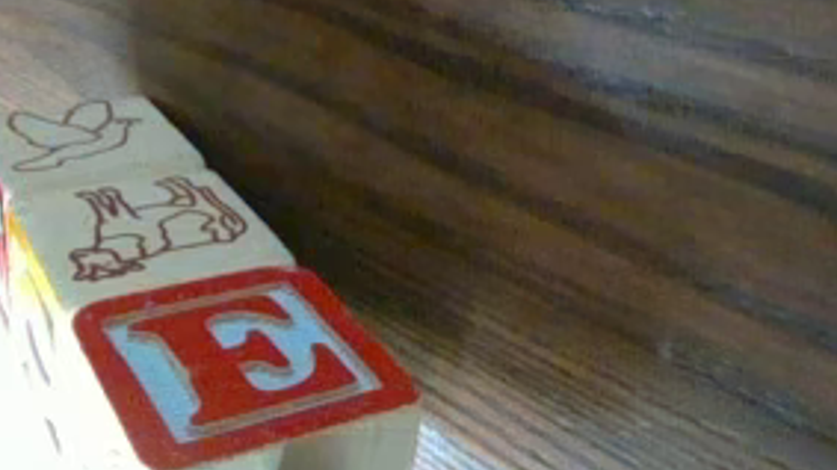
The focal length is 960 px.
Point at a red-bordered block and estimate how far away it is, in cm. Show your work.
Location: (241, 365)
Endpoints: (107, 394), (358, 326)
Apparent span = sqrt((358 - 107)^2 + (394 - 326)^2) = 260 px
Physical span ≈ 2.8 cm
Depth = focal length * physical span / apparent span = 960 * 2.8 / 260 = 10.3 cm
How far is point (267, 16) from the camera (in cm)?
13.4
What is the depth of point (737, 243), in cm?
8.7
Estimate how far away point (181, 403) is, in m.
0.09
